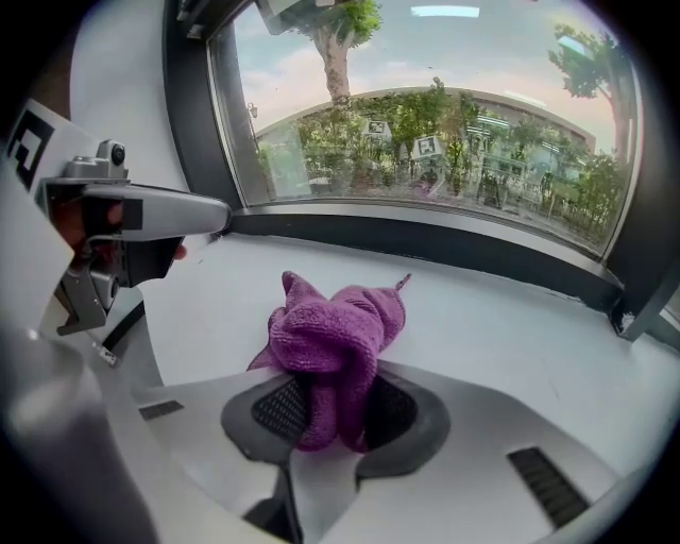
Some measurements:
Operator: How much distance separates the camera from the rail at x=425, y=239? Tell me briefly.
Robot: It's 18.5 centimetres away.
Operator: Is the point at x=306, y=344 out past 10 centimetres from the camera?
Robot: no
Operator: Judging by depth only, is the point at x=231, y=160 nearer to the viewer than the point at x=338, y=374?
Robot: no
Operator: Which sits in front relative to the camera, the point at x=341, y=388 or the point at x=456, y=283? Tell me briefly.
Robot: Should be the point at x=341, y=388.
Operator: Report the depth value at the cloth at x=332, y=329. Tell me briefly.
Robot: Estimated at 7.4 centimetres.
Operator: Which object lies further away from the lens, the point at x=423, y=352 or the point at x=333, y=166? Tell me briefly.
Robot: the point at x=333, y=166
